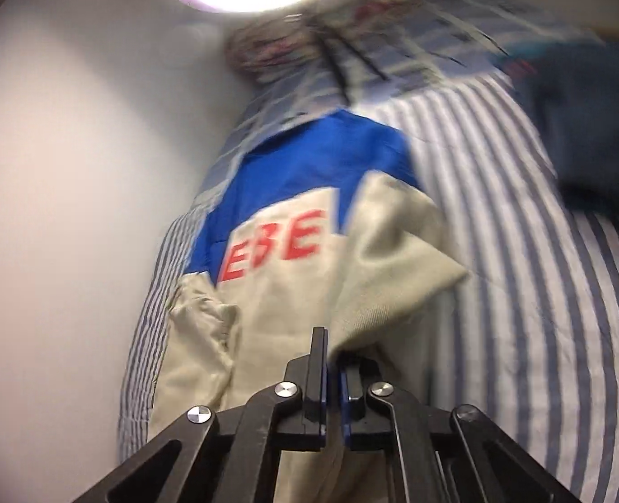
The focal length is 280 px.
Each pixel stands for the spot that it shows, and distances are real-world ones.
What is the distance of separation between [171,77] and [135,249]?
50.6 centimetres

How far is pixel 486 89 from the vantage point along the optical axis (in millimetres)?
247

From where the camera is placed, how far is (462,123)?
0.244 m

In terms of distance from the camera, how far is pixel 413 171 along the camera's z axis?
9.94 inches

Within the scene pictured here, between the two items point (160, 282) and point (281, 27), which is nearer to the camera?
point (160, 282)

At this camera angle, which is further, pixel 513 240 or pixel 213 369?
pixel 213 369

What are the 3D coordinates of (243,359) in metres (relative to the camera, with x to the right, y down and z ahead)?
(-0.062, 0.100, 0.240)

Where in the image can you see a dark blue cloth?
(613, 164)

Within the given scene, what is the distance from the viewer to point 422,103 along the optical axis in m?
0.296

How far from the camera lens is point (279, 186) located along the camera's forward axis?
34.7cm

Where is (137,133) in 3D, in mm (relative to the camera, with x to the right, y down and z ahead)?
(-417, -284, 531)

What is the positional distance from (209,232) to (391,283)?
336 millimetres

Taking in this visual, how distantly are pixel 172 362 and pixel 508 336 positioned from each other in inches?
12.99

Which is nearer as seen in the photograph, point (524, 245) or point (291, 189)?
point (524, 245)

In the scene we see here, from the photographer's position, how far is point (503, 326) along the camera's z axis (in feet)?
0.481

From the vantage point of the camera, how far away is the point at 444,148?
0.247 metres

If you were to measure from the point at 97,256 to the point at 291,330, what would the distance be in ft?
1.496

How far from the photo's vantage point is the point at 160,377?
0.276 m
